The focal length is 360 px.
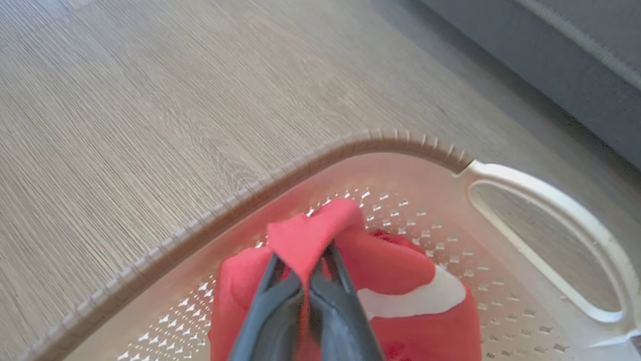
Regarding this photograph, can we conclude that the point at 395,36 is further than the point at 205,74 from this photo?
Yes

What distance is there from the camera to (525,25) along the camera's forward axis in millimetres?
334

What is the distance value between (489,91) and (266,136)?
0.272 m

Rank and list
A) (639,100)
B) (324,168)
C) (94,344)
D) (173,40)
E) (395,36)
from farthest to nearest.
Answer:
(395,36), (173,40), (639,100), (324,168), (94,344)

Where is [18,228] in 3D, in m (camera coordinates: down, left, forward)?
(0.040, 0.253, 0.289)

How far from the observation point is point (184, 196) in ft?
1.057

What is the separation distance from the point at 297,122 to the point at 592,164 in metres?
0.337

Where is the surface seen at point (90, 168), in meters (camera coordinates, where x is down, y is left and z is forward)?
(-0.011, 0.210, 0.320)

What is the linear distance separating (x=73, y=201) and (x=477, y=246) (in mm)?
324

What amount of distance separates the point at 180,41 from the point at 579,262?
478mm

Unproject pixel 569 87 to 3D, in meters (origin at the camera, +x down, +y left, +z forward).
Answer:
(-0.092, -0.246, 0.351)

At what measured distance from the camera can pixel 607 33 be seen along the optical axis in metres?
0.287

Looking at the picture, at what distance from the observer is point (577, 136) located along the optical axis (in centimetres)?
41.4

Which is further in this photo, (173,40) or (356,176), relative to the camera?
(173,40)

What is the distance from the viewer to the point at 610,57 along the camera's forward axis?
11.65 inches

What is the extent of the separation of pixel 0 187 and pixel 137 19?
224 mm

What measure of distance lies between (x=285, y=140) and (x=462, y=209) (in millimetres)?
204

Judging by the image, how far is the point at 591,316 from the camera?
0.177m

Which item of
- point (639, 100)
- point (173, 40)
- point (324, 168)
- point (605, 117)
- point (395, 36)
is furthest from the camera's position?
point (395, 36)

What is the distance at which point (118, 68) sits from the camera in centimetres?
36.9

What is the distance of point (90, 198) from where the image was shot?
0.309 m

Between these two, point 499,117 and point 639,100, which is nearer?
point 639,100

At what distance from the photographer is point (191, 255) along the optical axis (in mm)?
155
